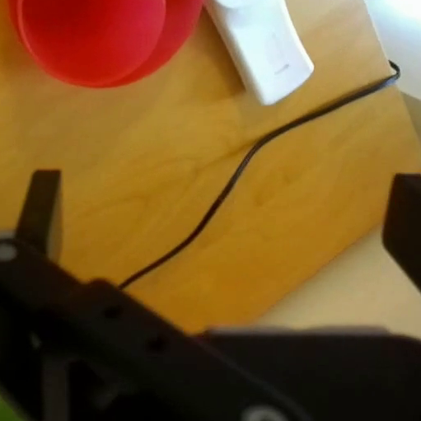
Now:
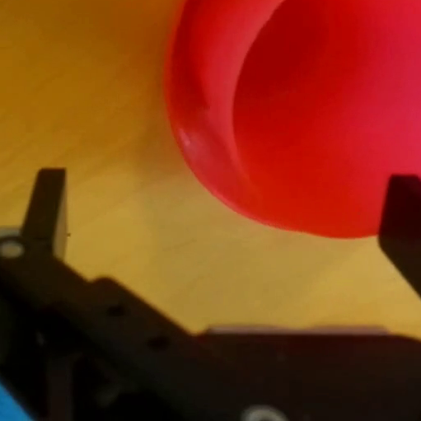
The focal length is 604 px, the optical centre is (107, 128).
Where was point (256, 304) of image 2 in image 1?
[94, 151]
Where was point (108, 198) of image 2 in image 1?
out of view
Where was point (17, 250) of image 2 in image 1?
on the gripper
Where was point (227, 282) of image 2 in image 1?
[74, 138]
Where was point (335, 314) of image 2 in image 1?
[146, 153]
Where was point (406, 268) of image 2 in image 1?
on the gripper
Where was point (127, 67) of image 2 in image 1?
out of view
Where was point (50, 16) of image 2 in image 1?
out of view
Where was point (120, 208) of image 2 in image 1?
out of view
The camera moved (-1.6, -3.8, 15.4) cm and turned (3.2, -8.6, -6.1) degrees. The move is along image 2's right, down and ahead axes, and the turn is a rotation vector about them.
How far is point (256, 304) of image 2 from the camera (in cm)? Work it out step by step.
In image 1: (94, 151)
Lens distortion: small
With the camera's turn undone = (94, 151) rotated by (-3.2, 8.6, 6.1) degrees = (181, 189)
Parallax in y = 189 - 304 = -115 px
Pixels from centre = 189 - 128 = 61 px
Depth = (focal length · move down - pixels from centre · move ahead) / parallax = (604 · (-3.8) - 61 · 15.4) / (-115) = (-2295.2 - 939.4) / (-115) = -3234.6 / (-115) = 28.1 cm
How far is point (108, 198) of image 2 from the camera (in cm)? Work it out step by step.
In image 1: out of view, so can't triangulate
Estimated depth ≈ 25.0 cm
